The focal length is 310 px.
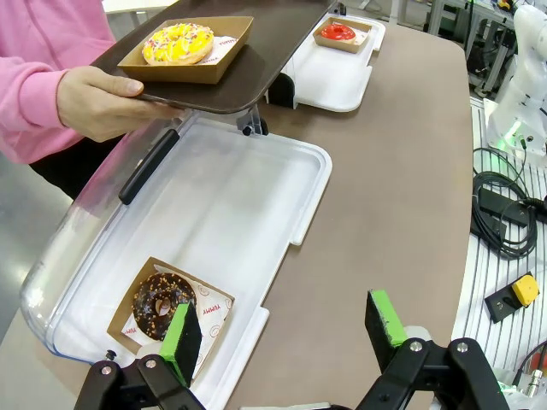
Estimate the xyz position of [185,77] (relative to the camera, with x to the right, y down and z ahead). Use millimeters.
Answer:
(-95, -144, 308)

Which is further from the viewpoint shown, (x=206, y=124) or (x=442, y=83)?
(x=442, y=83)

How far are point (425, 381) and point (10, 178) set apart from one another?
273.6cm

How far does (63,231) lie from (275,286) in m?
0.279

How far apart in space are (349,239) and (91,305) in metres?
0.412

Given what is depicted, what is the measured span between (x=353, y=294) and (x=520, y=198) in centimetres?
59.2

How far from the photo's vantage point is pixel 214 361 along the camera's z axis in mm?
355

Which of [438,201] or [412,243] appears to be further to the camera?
[438,201]

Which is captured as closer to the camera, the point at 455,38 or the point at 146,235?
the point at 146,235

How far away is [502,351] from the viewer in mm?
442

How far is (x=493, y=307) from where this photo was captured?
0.483 meters

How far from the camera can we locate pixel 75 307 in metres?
0.406

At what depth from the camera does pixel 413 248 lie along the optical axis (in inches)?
17.02

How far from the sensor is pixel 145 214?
48.7cm

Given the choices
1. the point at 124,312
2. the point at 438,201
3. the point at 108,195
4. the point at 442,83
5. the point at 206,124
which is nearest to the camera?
the point at 108,195

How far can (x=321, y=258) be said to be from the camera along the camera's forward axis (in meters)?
0.435

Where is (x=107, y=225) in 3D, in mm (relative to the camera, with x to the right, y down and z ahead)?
(-156, 16, 262)

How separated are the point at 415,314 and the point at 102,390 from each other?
0.406 metres

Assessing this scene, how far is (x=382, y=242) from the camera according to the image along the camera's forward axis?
44.0 cm

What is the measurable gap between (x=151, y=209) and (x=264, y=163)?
0.677 feet

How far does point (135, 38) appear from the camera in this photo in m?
0.394

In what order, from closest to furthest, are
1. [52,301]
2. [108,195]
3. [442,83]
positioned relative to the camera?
[52,301] < [108,195] < [442,83]

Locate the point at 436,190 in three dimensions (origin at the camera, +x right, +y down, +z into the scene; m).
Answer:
(0.280, -0.032, 0.481)
